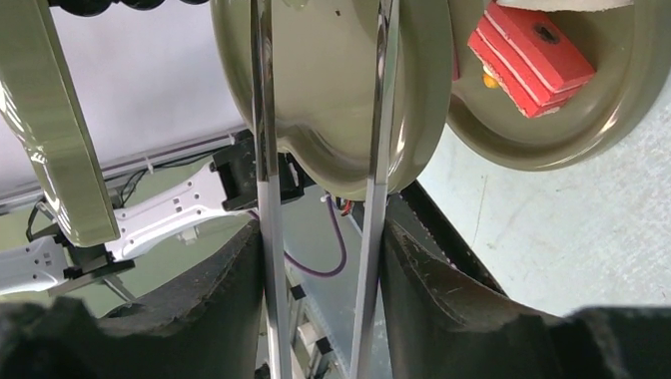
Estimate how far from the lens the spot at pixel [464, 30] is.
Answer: ~29.7 centimetres.
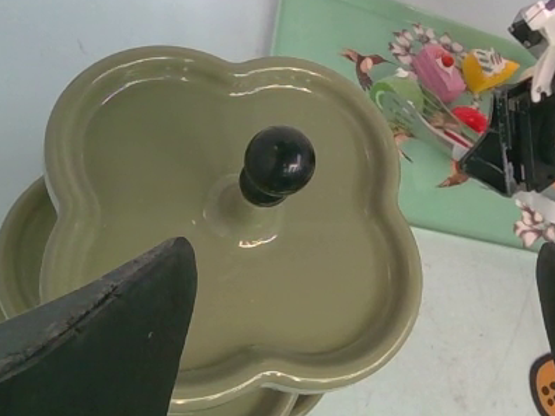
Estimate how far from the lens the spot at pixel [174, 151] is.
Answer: ~31.1 centimetres.
